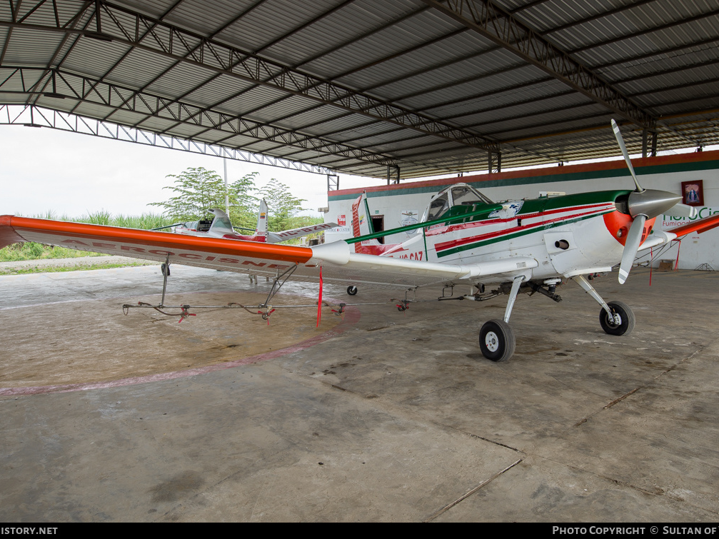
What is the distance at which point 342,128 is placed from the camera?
884 inches

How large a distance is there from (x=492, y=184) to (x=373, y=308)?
643 inches

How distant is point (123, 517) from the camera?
7.76 feet

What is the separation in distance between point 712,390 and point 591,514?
2.95 metres

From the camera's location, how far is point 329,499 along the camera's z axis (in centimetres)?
249

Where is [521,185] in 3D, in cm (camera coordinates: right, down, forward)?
(871, -453, 2169)

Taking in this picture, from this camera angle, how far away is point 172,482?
2.71 m

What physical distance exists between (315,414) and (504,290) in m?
3.87

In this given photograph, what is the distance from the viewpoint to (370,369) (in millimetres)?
5081

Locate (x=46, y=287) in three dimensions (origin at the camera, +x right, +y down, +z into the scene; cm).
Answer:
(-1032, 59, 1341)

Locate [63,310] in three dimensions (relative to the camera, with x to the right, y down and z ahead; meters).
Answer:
(-6.93, 0.95, 9.51)

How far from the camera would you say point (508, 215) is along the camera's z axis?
19.2 feet

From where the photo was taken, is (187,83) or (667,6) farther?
(187,83)

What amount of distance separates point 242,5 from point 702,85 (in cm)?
1619

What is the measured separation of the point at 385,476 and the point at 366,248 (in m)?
6.98

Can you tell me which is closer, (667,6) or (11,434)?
(11,434)

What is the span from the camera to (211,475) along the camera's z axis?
279cm

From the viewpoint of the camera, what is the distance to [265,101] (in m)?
18.8

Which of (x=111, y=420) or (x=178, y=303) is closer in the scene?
(x=111, y=420)

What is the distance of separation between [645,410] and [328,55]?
1393cm

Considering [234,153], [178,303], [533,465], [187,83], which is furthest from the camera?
[234,153]

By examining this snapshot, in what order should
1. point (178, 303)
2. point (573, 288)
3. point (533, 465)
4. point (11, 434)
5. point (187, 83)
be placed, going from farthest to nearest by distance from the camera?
1. point (187, 83)
2. point (573, 288)
3. point (178, 303)
4. point (11, 434)
5. point (533, 465)

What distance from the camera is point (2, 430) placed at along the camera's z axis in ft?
11.6
